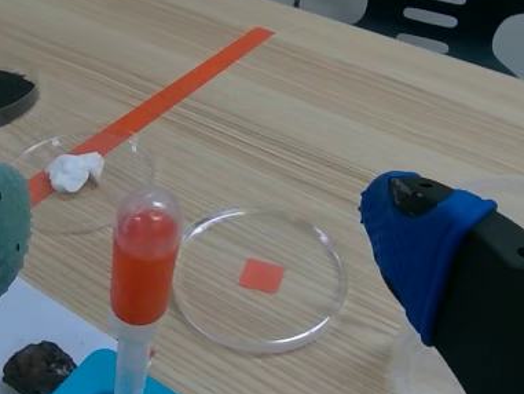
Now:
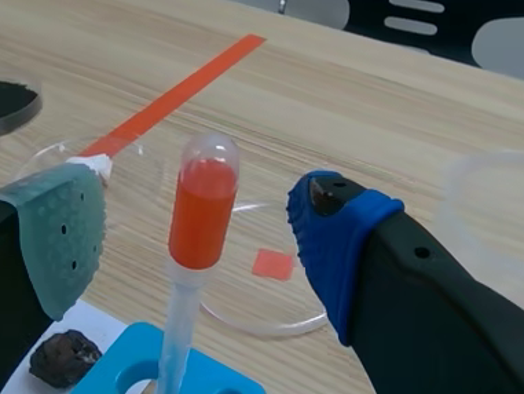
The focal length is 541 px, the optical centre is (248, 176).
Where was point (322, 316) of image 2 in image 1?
[309, 332]
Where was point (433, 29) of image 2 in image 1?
[454, 22]
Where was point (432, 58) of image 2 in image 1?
[446, 59]
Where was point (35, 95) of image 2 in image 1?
[31, 86]
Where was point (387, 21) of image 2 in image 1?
[406, 12]
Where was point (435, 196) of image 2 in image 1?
hidden
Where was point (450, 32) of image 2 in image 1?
[470, 25]
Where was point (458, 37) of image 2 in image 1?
[479, 31]
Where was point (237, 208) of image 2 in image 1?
[229, 214]
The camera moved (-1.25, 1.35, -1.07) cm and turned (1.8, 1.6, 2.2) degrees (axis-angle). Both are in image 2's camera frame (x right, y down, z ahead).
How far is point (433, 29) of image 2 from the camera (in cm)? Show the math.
In image 1: (454, 22)
Lens distortion: small
Corrected for the turn = (454, 22) rotated by (-1.8, -1.6, -2.2) degrees = (430, 34)
Disparity in y = 34 − 29 = 5 px, too small to triangulate
Estimated depth ≈ 112.0 cm
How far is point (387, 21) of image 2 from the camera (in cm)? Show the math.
In image 1: (406, 12)
Lens distortion: small
Corrected for the turn = (406, 12) rotated by (-1.8, -1.6, -2.2) degrees = (382, 26)
Disparity in x = 382 − 387 = -5 px, too small to triangulate
Estimated depth ≈ 113.8 cm
